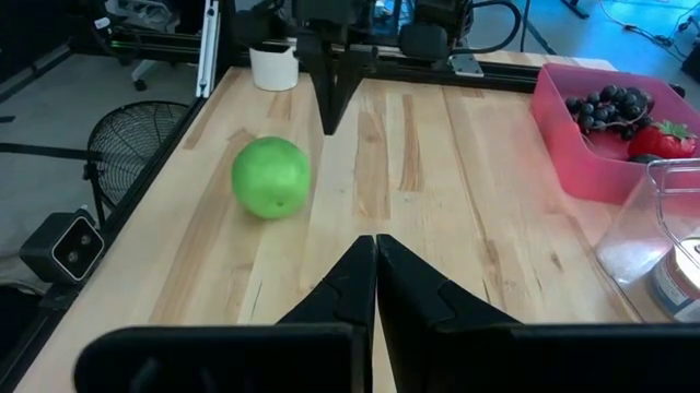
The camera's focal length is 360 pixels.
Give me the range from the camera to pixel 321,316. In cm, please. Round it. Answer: 6 centimeters
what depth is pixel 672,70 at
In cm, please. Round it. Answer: 291 centimeters
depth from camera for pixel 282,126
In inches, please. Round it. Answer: 20 inches
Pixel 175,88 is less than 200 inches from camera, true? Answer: yes
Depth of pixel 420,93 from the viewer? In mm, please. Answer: 603 millimeters
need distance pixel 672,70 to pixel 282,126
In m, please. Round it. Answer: 3.78 meters
